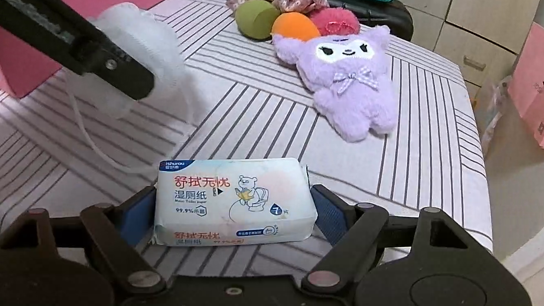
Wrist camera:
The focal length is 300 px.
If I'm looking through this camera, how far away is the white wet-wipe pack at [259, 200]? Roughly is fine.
Estimated at 5 inches.

